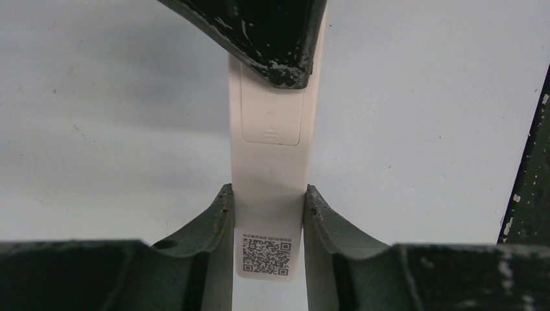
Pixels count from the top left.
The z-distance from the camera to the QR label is 147 millimetres.
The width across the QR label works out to 25 millimetres.
